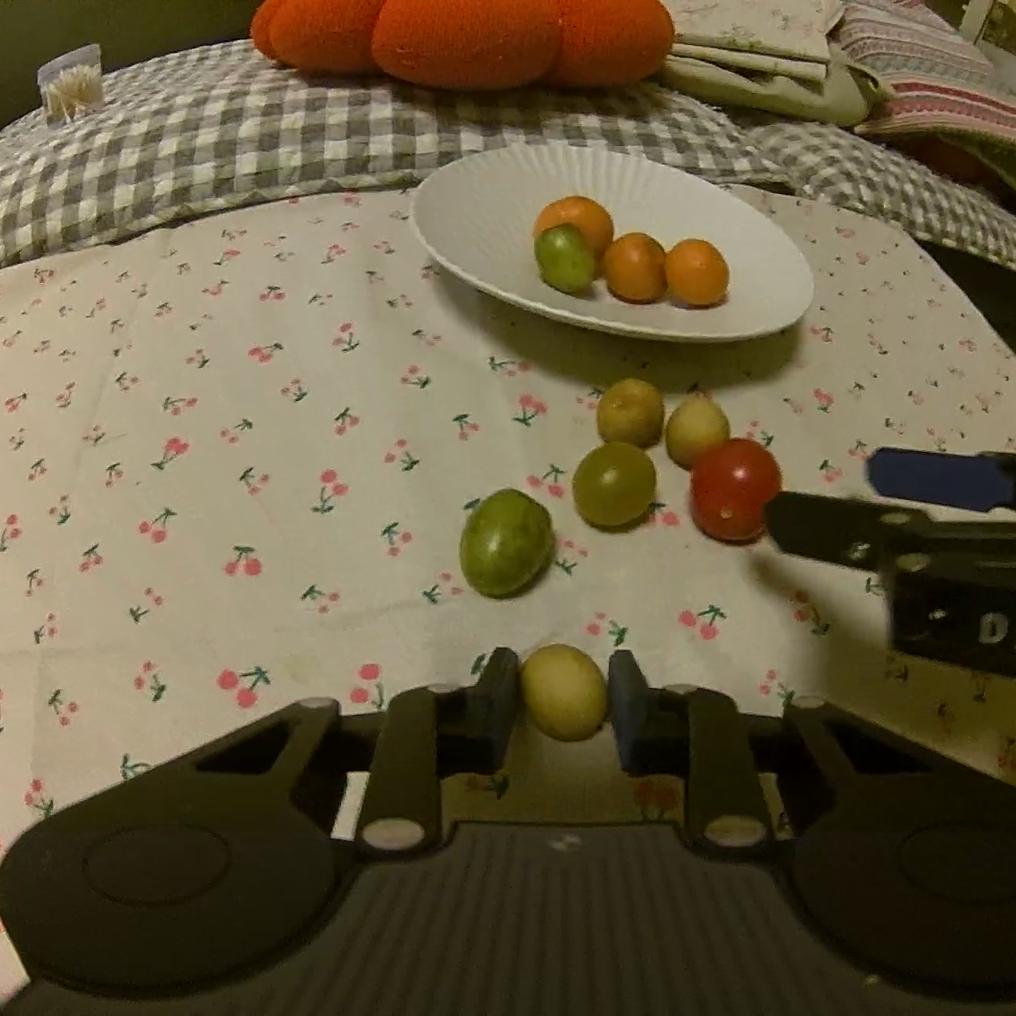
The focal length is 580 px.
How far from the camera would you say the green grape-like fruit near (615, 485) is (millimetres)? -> 198 mm
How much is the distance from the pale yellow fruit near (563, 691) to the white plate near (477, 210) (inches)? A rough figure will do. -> 10 in
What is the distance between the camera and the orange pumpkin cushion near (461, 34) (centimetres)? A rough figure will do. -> 27 cm
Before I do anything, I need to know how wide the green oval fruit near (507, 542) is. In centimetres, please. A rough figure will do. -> 3 cm
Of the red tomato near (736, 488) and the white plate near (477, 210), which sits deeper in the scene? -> the white plate
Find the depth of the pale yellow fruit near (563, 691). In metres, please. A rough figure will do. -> 0.14 m
